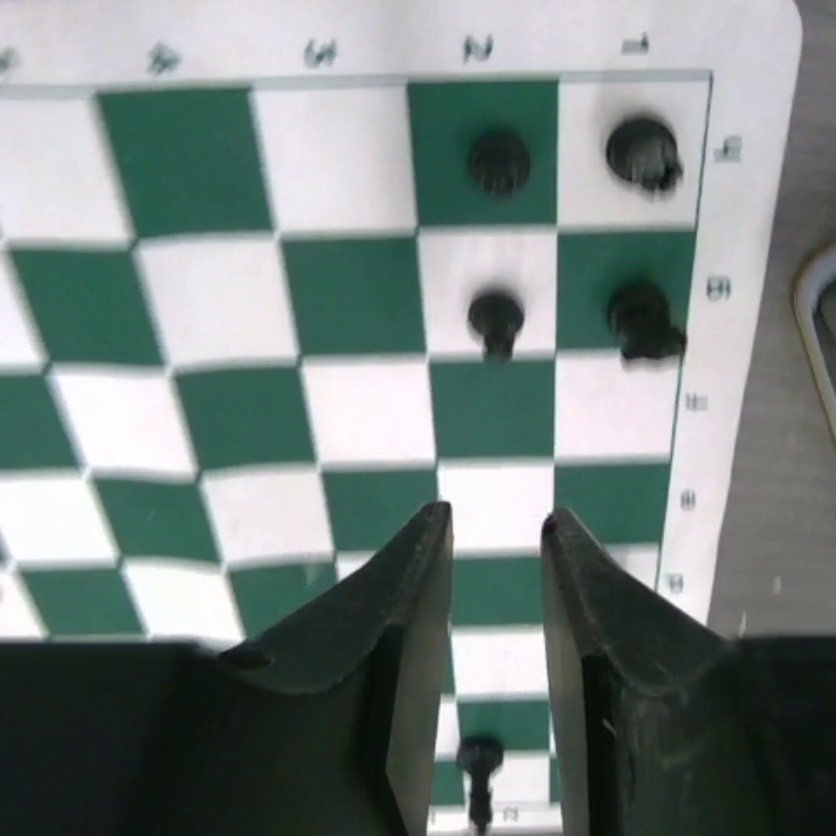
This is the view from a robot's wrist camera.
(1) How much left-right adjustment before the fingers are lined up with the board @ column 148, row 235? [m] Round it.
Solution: Left: 0.09 m.
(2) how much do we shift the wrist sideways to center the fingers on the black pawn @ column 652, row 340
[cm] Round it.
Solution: Right: 4 cm.
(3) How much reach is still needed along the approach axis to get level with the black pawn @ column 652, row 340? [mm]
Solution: 57 mm.
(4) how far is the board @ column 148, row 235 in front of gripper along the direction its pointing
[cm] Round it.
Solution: 8 cm.
